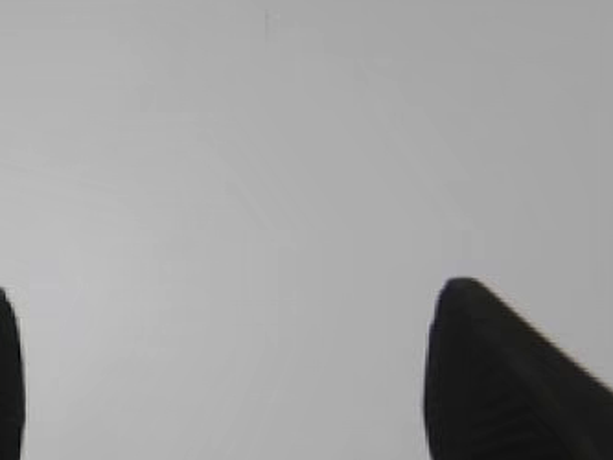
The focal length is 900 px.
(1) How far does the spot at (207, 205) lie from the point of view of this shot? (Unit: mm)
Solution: 369
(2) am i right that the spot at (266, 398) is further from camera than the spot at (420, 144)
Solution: no
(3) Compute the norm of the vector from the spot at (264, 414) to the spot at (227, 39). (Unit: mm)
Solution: 176
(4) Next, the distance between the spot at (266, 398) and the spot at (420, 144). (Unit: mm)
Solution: 132
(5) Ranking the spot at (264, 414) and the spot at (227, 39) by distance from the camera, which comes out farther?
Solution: spot at (227, 39)
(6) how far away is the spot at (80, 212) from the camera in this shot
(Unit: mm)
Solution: 362
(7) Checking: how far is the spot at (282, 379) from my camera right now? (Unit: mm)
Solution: 337
